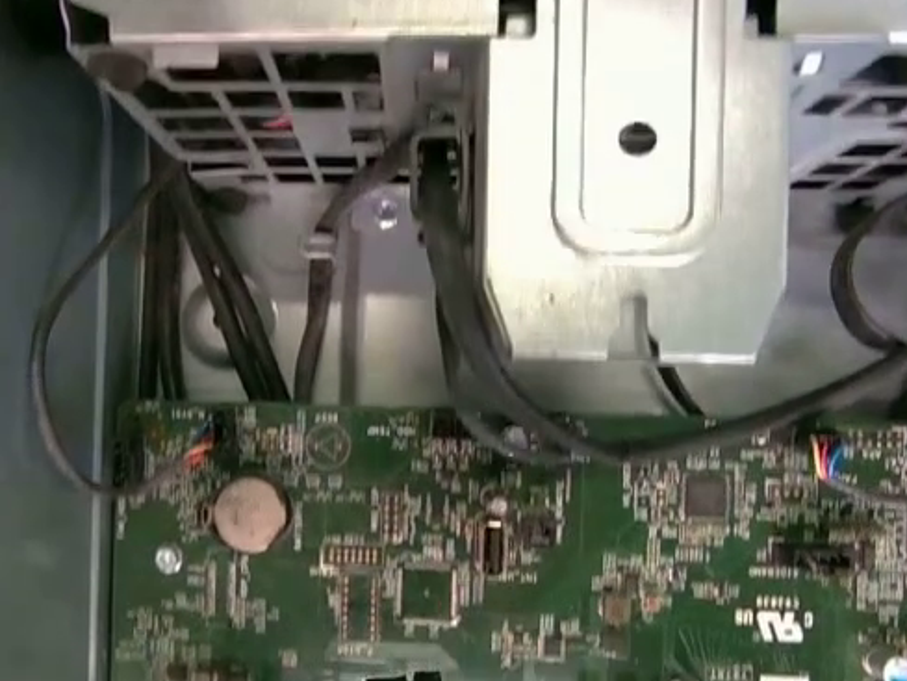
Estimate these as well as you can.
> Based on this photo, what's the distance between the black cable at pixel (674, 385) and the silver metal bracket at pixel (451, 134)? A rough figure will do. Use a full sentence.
The black cable at pixel (674, 385) and the silver metal bracket at pixel (451, 134) sit about 0.10 m from each other.
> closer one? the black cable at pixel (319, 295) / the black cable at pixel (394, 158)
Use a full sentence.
Of the black cable at pixel (394, 158) and the black cable at pixel (319, 295), the one nearer the lens is the black cable at pixel (394, 158).
